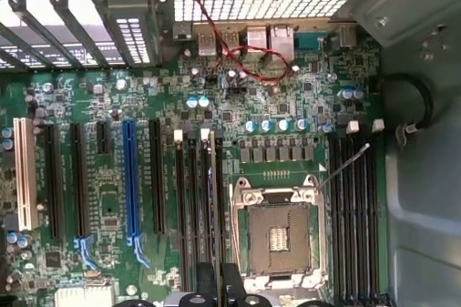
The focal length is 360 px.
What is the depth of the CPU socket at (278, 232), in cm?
29.3
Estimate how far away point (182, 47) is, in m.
0.287
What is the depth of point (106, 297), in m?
0.285
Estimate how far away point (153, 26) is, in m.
0.213
